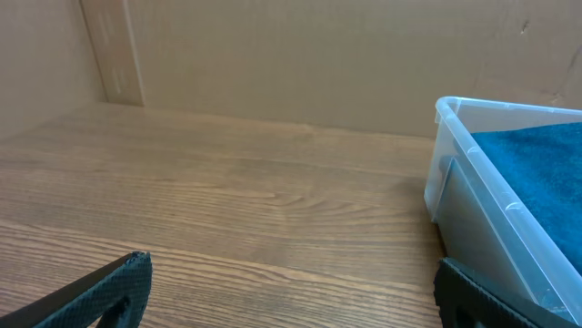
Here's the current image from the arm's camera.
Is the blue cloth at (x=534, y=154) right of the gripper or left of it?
right
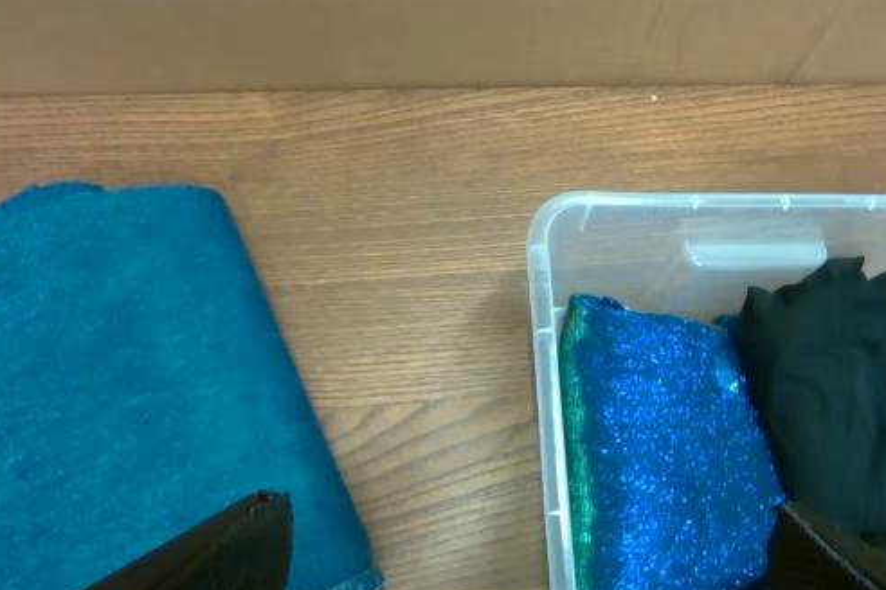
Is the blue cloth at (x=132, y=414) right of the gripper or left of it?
left
